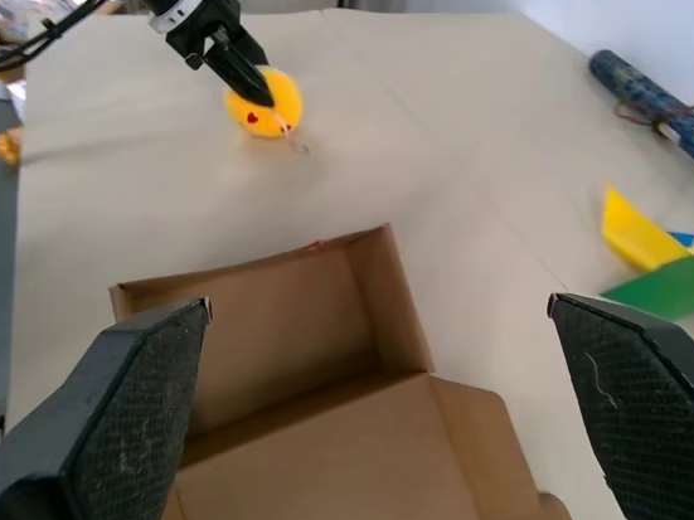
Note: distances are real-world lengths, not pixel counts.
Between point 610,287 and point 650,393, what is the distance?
38.1 centimetres

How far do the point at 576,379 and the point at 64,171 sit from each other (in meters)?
0.46

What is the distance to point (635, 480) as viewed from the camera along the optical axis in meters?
0.07

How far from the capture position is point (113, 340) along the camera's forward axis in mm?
72

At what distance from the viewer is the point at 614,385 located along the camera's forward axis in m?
0.08

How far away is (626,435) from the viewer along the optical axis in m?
0.07

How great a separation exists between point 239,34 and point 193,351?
0.38m

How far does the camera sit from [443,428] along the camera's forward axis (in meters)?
0.27

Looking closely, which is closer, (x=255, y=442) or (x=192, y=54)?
(x=255, y=442)

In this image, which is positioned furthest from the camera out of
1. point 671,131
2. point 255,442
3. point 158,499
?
point 671,131

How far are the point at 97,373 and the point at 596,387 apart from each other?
7.8cm

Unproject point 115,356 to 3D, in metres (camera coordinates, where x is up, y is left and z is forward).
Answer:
(-0.013, 0.032, 0.068)

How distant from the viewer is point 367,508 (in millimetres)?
244

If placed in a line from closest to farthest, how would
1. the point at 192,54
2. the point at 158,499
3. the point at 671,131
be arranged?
the point at 158,499 < the point at 192,54 < the point at 671,131

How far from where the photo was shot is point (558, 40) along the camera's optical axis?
2.660 feet

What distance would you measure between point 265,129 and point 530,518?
372mm

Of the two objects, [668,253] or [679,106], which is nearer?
[668,253]

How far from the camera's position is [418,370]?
0.29 m

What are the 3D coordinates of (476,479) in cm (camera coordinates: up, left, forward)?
(-11.8, -6.9, 26.2)

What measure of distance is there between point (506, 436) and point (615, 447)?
17.3 centimetres

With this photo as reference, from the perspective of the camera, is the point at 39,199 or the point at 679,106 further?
the point at 679,106

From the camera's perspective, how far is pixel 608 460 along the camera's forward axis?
7.9 cm

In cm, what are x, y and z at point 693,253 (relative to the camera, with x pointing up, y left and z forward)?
(0.5, -29.3, 40.9)
